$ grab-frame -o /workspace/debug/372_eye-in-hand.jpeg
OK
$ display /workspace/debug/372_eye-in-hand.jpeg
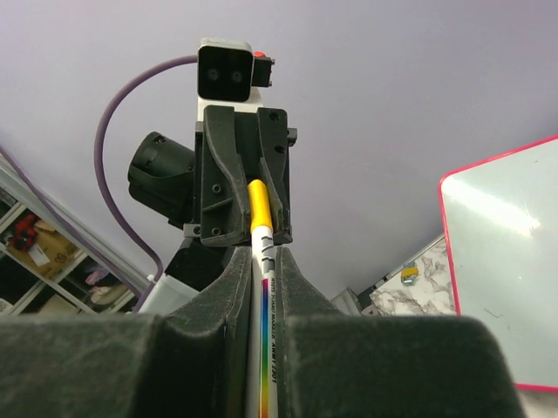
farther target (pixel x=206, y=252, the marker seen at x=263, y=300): pixel x=206, y=252
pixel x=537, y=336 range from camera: 0.395 m
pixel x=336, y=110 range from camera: 0.630 m
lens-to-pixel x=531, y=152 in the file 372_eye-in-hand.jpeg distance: 0.444 m
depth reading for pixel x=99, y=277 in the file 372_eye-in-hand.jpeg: 2.093 m
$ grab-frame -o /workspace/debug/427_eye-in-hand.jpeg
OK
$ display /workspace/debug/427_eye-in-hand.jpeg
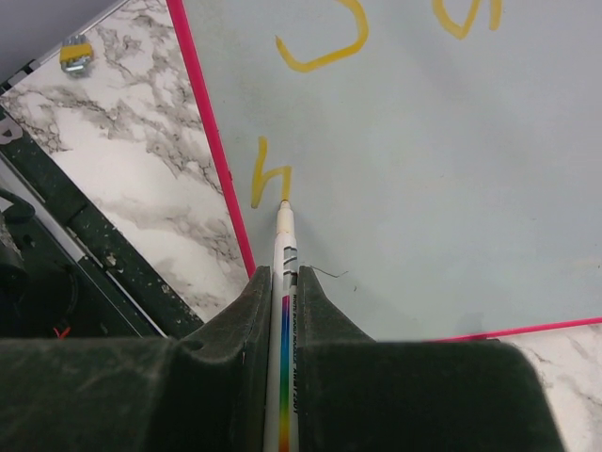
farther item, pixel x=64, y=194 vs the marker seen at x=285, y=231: pixel x=64, y=194
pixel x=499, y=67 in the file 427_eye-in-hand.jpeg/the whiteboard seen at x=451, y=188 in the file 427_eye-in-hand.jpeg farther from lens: the whiteboard seen at x=451, y=188 in the file 427_eye-in-hand.jpeg
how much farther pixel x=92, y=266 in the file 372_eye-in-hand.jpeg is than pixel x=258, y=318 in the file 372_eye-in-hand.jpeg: 1.958 m
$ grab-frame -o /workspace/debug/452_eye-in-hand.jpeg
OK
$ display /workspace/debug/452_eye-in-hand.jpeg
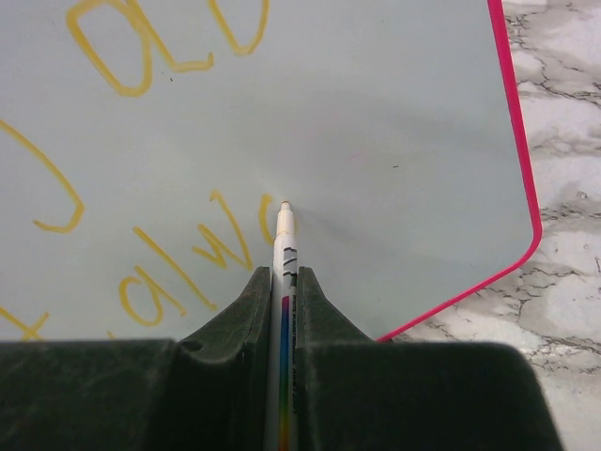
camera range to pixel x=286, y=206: 0.184 m
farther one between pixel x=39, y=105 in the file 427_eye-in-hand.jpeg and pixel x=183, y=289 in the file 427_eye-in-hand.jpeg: pixel x=39, y=105 in the file 427_eye-in-hand.jpeg
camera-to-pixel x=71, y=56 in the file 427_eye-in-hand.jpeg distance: 0.390 m
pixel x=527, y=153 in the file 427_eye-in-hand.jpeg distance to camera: 0.178 m
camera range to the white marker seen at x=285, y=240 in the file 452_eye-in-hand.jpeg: 0.158 m
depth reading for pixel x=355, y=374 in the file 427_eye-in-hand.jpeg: 0.034 m
